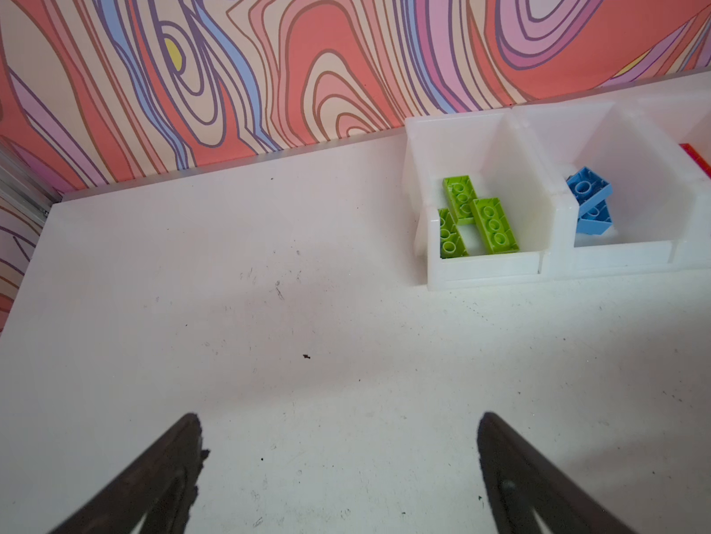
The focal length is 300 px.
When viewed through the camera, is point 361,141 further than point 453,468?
Yes

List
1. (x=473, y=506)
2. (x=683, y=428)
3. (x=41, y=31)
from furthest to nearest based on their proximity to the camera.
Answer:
(x=41, y=31), (x=683, y=428), (x=473, y=506)

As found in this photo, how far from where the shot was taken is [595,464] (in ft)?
0.818

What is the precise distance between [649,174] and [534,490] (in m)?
0.379

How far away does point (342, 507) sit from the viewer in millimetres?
237

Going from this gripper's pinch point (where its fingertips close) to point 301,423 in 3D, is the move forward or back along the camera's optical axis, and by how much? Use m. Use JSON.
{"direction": "forward", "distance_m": 0.171}

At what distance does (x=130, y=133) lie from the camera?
0.397m

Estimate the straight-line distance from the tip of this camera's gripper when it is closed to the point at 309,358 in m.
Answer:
0.205

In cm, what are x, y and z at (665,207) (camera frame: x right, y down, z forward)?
(29.7, -5.4, 30.2)

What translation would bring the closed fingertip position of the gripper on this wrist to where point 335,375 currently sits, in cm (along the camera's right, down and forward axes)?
(-1.3, 4.6, 19.0)

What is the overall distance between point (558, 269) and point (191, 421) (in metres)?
0.317

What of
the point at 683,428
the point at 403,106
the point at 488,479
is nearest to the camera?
the point at 488,479

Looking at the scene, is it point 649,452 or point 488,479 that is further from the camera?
point 649,452

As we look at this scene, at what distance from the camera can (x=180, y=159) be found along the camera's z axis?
44.2 centimetres

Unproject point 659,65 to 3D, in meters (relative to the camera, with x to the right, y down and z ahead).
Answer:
(0.511, -0.319, 0.526)

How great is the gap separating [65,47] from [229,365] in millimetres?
380

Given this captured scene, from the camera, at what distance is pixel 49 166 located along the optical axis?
1.323 ft

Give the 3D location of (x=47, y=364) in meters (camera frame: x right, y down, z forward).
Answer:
(-0.320, 0.094, 0.293)

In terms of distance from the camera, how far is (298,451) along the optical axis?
25.5 cm

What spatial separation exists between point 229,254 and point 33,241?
0.330 m

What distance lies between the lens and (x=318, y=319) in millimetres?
312

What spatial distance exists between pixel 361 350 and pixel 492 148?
0.904 feet

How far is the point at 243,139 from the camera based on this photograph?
442 millimetres

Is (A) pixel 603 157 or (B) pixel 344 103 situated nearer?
(A) pixel 603 157

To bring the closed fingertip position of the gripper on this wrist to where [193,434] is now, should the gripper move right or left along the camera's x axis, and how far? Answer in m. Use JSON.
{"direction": "left", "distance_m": 0.044}

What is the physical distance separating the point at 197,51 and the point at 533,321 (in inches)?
18.63

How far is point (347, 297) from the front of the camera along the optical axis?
12.77 inches
